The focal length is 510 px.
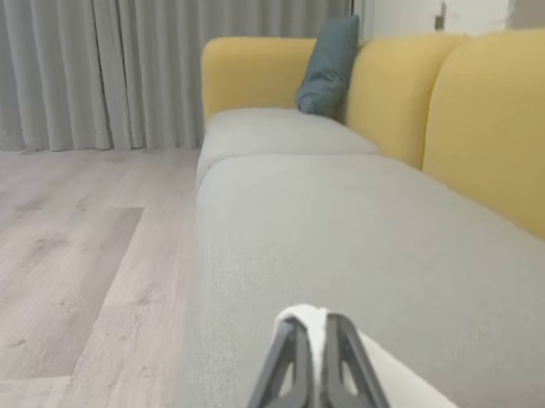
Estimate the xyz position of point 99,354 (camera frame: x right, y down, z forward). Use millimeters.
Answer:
(-377, 329, 1102)

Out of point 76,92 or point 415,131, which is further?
point 76,92

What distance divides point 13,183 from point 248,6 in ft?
5.797

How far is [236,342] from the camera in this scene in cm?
49.4

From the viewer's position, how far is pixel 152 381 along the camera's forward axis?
3.278 ft

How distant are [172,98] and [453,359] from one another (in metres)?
3.252

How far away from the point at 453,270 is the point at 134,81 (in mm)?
3142

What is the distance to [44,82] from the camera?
10.994 ft

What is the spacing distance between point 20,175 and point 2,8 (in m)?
1.139

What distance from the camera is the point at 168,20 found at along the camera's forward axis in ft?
11.026

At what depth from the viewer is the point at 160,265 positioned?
1.588m

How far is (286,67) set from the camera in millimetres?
2524

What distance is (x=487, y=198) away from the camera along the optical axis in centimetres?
106.2

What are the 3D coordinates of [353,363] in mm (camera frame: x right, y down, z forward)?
(15, 30, 91)

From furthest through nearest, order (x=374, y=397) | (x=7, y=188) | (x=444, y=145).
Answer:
(x=7, y=188) > (x=444, y=145) > (x=374, y=397)

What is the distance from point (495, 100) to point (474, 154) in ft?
0.414

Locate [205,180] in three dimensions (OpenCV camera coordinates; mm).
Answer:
(-162, -54, 1301)

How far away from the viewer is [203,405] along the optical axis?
0.436 metres

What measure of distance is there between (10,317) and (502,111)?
1.224 meters

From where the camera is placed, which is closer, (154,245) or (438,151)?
(438,151)

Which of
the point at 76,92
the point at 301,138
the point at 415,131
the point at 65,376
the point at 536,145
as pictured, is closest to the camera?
the point at 536,145

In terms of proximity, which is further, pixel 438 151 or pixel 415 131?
pixel 415 131

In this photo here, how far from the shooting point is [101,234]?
1.856 m
